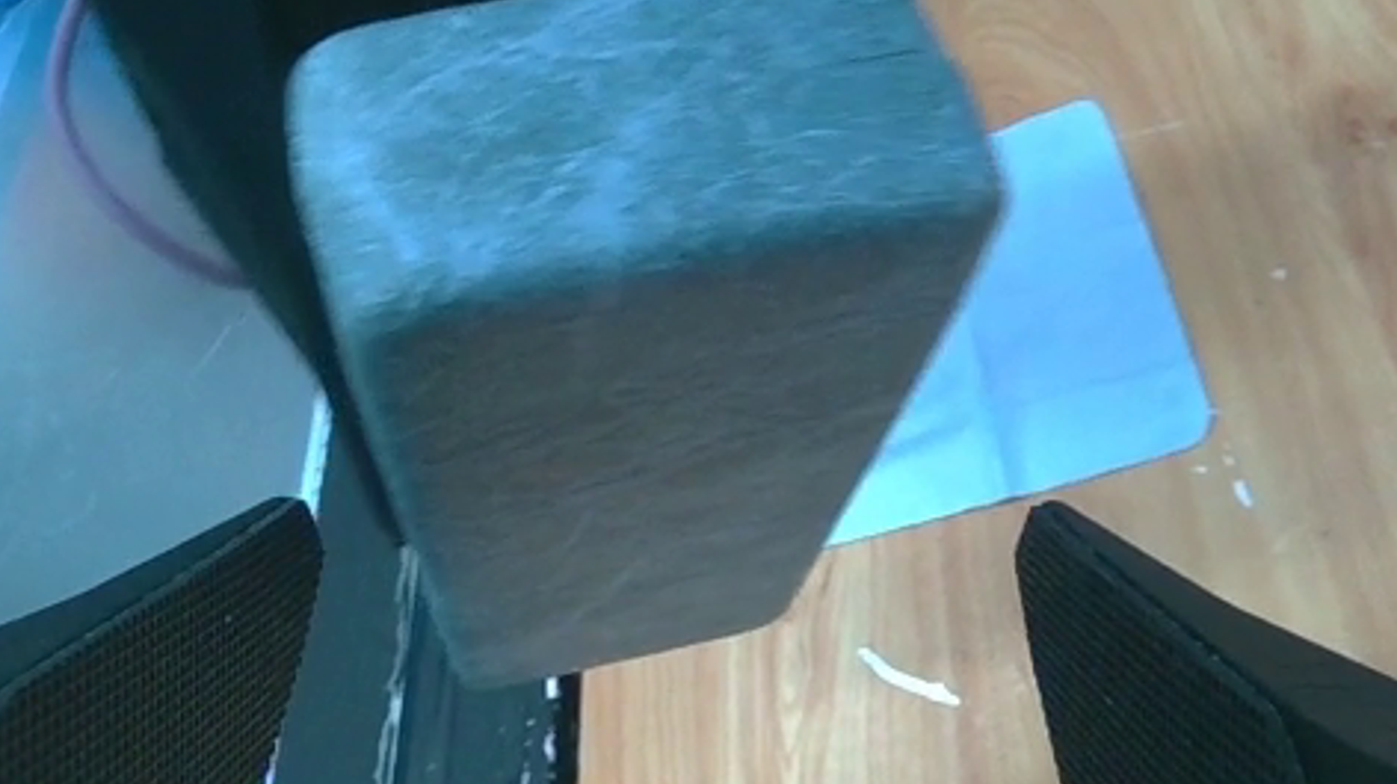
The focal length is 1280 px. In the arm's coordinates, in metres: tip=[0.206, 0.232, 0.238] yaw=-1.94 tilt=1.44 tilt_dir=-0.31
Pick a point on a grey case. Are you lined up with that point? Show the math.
Grey case: pixel (649, 193)
Where the gripper would land, going straight down: (663, 532)
Offset right in the picture ≈ 0.021 m
Offset up in the picture ≈ 0.008 m
Picture right, in the arm's axes = (cos(yaw), sin(yaw)) = (cos(-1.94), sin(-1.94)) = (-0.361, -0.933)
Picture up, in the arm's axes = (-sin(yaw), cos(yaw)) = (0.933, -0.361)
Move = offset right × picture right + offset up × picture up = 0.021 × (-0.361, -0.933) + 0.008 × (0.933, -0.361) = (0.000, -0.022) m
Goal = tip + move = (0.206, 0.232) + (0.000, -0.022) = (0.206, 0.210) m
Length of the move = √(0.000² + (-0.022)²) = 0.022 m
Lined up (within 0.02 m)? 0.022 ≥ 0.02, so no
